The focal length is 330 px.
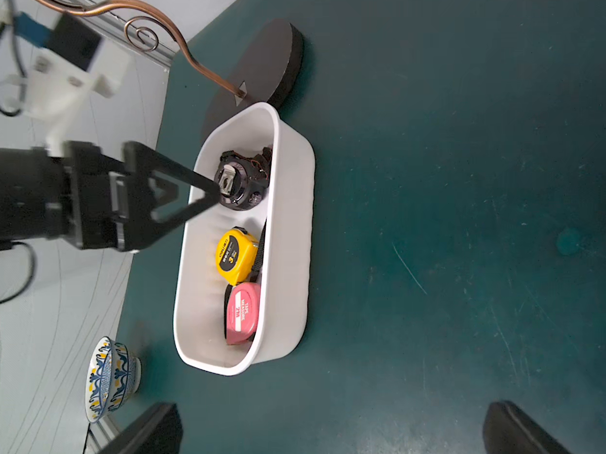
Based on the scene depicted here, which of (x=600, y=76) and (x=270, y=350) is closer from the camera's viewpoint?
(x=600, y=76)

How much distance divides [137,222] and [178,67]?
0.636 meters

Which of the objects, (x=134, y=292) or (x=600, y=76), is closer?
(x=600, y=76)

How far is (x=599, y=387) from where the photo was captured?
0.160 metres

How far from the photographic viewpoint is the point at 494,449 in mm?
85

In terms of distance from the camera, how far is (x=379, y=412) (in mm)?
242

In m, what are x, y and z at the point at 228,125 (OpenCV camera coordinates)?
(-0.086, -0.112, 0.397)

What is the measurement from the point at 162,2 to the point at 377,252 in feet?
2.135

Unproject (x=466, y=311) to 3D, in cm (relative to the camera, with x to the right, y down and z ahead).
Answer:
(11.2, 5.4, 21.5)

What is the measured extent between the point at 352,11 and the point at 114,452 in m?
0.420

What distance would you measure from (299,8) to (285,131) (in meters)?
0.239

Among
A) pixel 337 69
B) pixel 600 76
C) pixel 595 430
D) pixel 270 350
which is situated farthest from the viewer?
pixel 337 69

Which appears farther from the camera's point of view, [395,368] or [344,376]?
[344,376]

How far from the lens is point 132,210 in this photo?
0.775 feet

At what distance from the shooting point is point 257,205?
413mm

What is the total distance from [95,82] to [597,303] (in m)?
0.354

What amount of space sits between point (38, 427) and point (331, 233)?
2.357ft

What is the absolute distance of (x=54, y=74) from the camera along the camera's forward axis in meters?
0.243

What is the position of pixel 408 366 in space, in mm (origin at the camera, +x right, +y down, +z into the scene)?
(79, 97, 234)

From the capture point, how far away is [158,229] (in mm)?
252

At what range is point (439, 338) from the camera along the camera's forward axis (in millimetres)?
224

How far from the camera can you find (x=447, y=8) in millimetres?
284

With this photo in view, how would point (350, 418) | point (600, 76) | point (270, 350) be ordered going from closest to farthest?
point (600, 76)
point (350, 418)
point (270, 350)
